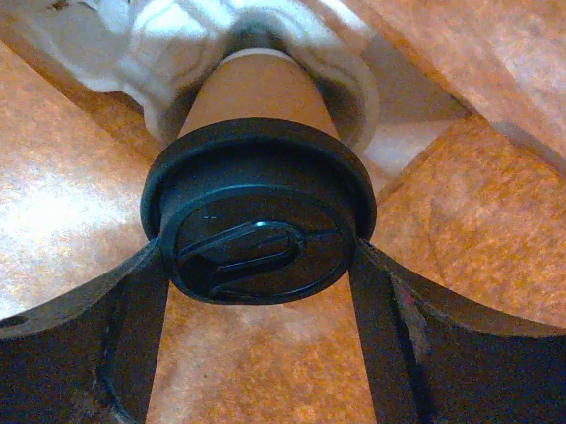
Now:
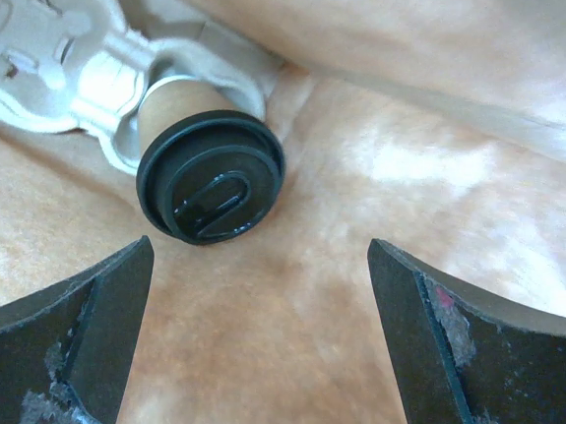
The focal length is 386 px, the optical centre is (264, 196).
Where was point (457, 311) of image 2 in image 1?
on the gripper
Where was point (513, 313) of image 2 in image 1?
on the gripper
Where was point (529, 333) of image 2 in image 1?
on the gripper
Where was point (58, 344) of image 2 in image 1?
on the gripper
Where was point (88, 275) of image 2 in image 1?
on the gripper
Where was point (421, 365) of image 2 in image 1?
on the gripper
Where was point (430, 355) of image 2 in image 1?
on the gripper
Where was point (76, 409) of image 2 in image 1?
on the gripper
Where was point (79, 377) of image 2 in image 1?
on the gripper
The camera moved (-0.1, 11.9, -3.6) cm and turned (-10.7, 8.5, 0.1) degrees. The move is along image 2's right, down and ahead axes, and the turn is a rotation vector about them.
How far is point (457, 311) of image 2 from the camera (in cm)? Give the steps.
Match in image 1: it moves with the camera, so can't triangulate
Depth ~ 8.4 cm
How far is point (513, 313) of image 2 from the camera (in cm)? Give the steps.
Match in image 1: it moves with the camera, so can't triangulate
Depth ~ 7.8 cm
